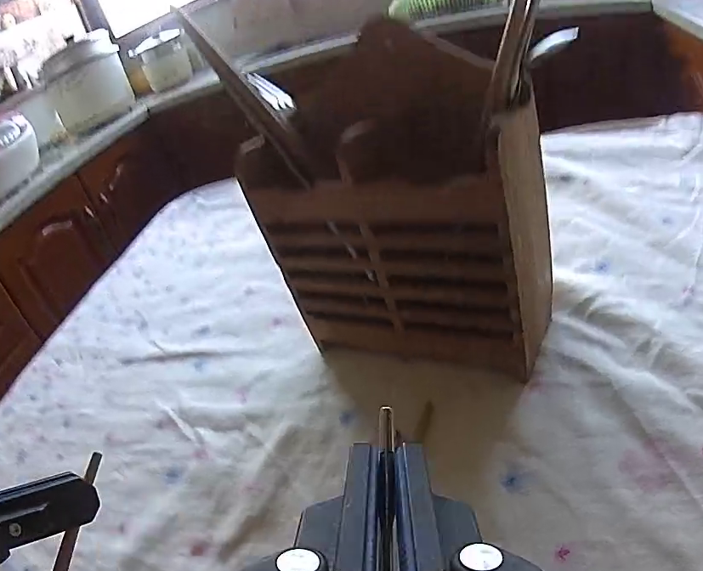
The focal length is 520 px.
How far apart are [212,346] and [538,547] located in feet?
0.856

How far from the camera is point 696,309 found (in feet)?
0.818

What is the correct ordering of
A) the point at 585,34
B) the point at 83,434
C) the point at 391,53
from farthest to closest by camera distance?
the point at 585,34 → the point at 83,434 → the point at 391,53

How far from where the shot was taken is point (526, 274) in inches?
9.56

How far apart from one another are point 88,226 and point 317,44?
0.773 metres

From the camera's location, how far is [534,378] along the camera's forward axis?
253 mm

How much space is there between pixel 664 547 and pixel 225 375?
0.894 feet

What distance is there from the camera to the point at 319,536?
0.085 metres

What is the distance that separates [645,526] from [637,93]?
1.143 m

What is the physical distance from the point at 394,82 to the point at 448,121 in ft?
0.118

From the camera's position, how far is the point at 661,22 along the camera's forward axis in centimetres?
83.5

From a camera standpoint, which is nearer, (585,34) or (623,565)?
(623,565)

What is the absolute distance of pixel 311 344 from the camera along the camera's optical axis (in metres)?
0.332

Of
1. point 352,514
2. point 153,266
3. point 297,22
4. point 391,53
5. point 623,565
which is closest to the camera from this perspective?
point 352,514

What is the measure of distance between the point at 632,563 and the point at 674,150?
375mm

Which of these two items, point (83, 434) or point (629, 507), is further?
point (83, 434)

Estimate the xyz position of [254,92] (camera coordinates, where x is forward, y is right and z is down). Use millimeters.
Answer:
(277, -55, -109)

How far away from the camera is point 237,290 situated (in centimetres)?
41.8

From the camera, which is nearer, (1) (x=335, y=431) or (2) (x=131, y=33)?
(1) (x=335, y=431)

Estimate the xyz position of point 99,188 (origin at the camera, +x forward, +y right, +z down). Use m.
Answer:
(1.268, -0.671, -0.267)

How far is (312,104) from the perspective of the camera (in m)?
0.290

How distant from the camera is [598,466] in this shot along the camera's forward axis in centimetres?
19.9

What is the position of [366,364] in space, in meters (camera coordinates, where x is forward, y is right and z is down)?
(0.301, 0.009, 0.045)
